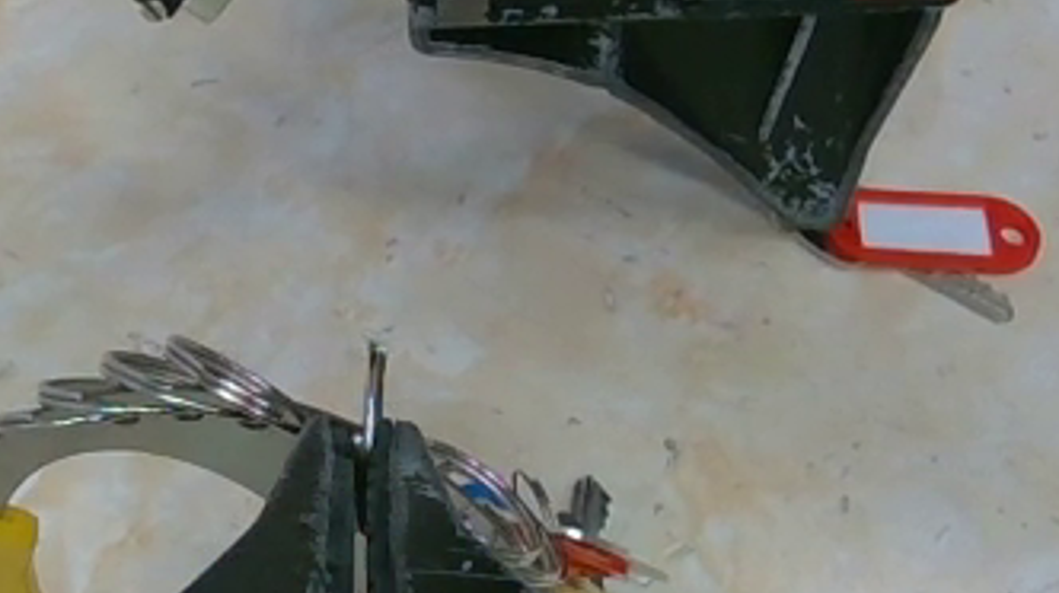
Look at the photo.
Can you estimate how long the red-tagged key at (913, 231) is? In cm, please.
Maybe 4.7 centimetres.
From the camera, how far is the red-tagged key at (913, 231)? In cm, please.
Somewhere near 29.7 centimetres.
